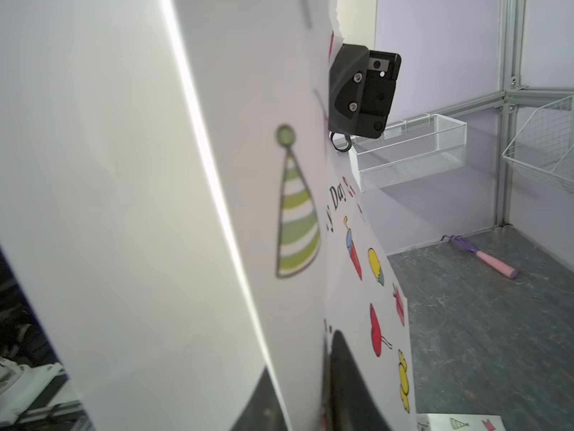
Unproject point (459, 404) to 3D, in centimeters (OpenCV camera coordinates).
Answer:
(31.7, 32.3, 42.2)

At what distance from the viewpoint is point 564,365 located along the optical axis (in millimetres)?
406

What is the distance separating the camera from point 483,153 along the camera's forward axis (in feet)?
2.225

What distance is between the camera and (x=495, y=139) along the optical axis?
0.658 metres

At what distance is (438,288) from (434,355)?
186 millimetres

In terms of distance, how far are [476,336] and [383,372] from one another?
21.19 inches

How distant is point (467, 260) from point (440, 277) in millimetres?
102

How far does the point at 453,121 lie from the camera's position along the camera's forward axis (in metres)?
0.545

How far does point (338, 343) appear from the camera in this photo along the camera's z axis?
0.083m

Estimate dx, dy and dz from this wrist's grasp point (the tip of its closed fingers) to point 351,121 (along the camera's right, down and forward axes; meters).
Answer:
(0.044, -0.121, 0.097)

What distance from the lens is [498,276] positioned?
59.4cm

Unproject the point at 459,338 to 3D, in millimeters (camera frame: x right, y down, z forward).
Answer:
(387, 255, 511)

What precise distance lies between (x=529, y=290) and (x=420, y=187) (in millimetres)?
361

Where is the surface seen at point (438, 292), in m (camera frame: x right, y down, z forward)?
(0.409, 0.194, 0.619)

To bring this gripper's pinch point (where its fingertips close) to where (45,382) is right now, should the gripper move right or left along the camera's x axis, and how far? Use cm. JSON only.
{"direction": "left", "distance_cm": 72.6}

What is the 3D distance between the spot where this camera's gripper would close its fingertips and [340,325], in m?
0.018

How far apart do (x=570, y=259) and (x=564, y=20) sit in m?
0.506

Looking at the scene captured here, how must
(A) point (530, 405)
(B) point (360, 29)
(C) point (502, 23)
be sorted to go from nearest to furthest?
(B) point (360, 29) → (A) point (530, 405) → (C) point (502, 23)

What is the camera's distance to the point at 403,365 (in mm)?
167

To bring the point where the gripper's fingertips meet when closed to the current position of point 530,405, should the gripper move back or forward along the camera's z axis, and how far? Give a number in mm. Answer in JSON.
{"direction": "forward", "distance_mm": 288}

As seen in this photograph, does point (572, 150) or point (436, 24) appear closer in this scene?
point (572, 150)

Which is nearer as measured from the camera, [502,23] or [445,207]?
[502,23]

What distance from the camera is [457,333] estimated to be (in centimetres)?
52.0

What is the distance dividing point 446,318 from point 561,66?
585 mm

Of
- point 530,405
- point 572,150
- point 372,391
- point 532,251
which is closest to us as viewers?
point 372,391

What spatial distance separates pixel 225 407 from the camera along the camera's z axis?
113mm

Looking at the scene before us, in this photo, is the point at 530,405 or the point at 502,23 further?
the point at 502,23
